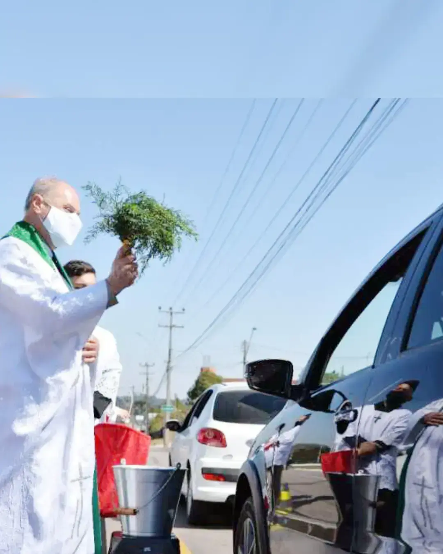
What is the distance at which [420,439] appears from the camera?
201cm

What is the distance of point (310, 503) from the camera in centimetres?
301

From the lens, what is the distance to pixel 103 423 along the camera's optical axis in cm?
463

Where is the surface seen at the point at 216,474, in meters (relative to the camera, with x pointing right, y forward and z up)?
(-0.05, 9.09, -2.11)

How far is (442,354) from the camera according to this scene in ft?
6.77

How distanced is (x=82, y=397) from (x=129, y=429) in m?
0.89

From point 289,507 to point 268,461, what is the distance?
51 cm

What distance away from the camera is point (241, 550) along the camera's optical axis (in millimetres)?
4410

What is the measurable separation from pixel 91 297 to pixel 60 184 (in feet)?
2.33

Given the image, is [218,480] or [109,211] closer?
[109,211]

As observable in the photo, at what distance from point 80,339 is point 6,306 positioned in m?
0.34

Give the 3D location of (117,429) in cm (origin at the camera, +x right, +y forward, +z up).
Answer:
(-56, 458, -82)

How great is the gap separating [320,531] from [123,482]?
5.71ft

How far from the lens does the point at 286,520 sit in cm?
339

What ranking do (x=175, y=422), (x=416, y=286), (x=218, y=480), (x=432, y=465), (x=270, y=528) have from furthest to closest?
1. (x=175, y=422)
2. (x=218, y=480)
3. (x=270, y=528)
4. (x=416, y=286)
5. (x=432, y=465)

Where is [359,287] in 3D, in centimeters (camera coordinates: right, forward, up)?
(54, 329, -4)

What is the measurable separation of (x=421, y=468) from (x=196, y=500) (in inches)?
292

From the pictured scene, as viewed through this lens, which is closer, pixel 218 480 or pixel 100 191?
pixel 100 191

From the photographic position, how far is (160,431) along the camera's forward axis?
12680mm

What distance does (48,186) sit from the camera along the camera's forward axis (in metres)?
3.94

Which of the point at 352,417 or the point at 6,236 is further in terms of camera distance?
the point at 6,236

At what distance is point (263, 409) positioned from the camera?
374 inches

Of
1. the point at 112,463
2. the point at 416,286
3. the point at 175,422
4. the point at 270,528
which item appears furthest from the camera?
the point at 175,422
